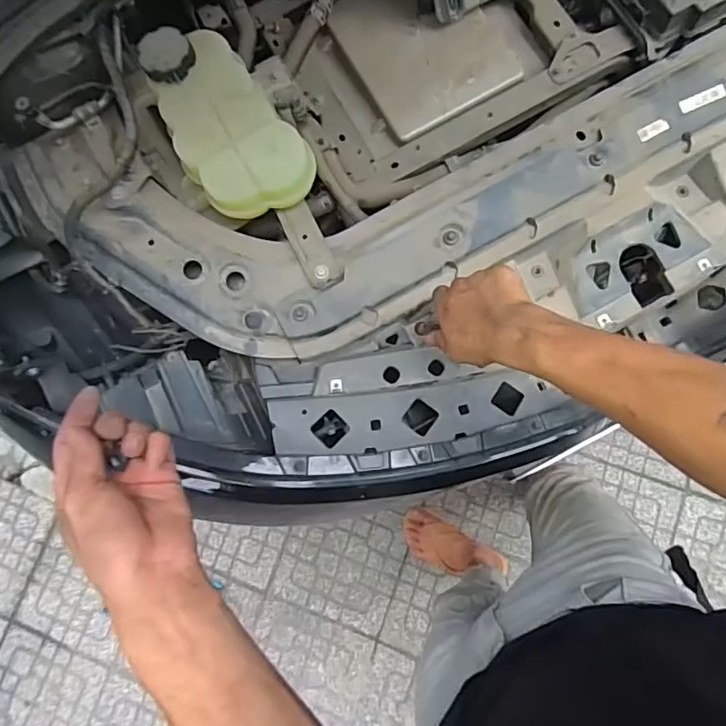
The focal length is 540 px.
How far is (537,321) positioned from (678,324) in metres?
0.519

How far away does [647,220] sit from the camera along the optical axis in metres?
0.676

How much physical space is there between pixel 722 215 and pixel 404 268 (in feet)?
1.426

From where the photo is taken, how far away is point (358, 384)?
71.1 centimetres

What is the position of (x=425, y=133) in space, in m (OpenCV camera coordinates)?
(0.094, -0.344, 0.772)

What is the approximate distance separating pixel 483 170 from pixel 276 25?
16.86 inches

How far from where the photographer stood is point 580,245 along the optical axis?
675 mm

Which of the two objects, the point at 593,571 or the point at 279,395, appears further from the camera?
the point at 279,395

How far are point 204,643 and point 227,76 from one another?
59.7 cm

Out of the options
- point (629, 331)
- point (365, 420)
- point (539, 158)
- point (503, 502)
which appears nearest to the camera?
point (539, 158)

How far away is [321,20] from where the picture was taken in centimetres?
77.0

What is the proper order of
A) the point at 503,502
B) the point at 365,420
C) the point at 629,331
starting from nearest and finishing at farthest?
the point at 365,420 < the point at 629,331 < the point at 503,502

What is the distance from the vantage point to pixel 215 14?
0.770m

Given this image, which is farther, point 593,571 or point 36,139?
point 36,139

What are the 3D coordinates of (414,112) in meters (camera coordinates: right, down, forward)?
(0.079, -0.383, 0.788)

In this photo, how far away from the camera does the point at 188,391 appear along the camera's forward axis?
0.741 metres

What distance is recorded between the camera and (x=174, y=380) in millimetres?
746

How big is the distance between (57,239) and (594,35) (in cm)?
80.6

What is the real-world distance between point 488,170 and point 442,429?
0.345 metres

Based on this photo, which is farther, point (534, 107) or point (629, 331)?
point (629, 331)

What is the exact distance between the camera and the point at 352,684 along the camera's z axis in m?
1.345

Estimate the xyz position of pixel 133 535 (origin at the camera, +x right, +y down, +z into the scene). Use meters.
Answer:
(-0.150, 0.112, 0.368)

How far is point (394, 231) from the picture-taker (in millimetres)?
643
